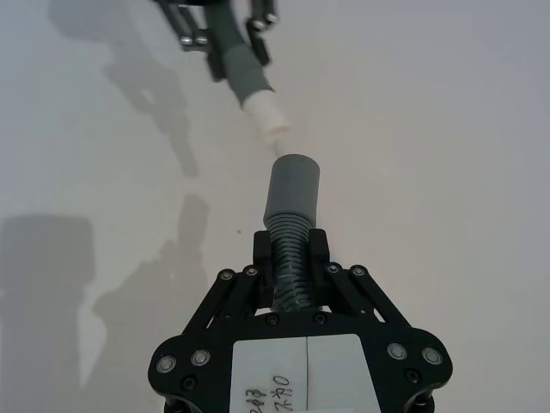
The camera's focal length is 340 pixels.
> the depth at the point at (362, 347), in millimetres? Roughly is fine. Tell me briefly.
103 millimetres or so.
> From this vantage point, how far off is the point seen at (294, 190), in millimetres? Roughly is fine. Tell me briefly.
Roughly 171 millimetres.
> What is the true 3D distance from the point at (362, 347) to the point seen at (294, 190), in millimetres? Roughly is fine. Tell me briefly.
86 millimetres or so.
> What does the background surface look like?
It is a plain, pale surface with soft shadows on it.
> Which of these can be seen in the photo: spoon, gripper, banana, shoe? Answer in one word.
Gripper
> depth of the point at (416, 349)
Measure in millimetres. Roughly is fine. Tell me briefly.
104 millimetres from the camera.
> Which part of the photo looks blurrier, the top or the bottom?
The top
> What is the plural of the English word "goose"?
Geese
